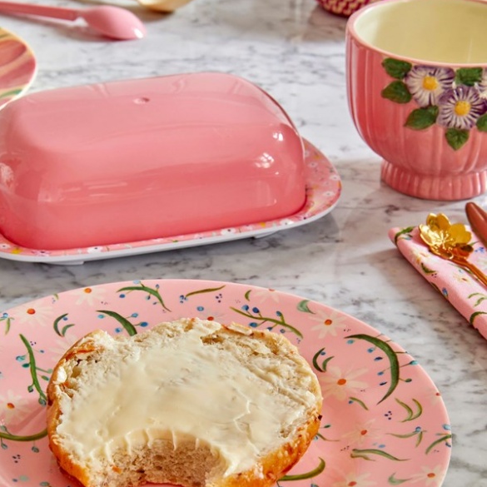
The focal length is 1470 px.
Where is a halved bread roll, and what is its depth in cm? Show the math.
Location: (182, 410)
Endpoints: (47, 413), (320, 408)
Size in pixels = √((320 − 47)² + (413 − 408)²) = 273 px
Physical size ≈ 10.8 cm
Depth = focal length × physical size ÷ size in pixels = 1470 × 10.8 ÷ 273 = 58.2 cm
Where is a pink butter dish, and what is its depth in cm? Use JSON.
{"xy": [141, 162], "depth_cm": 68.9}
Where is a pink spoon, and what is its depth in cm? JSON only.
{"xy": [90, 14], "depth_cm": 94.7}
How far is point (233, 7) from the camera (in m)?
1.00
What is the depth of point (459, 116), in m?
0.70
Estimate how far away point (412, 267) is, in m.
0.71
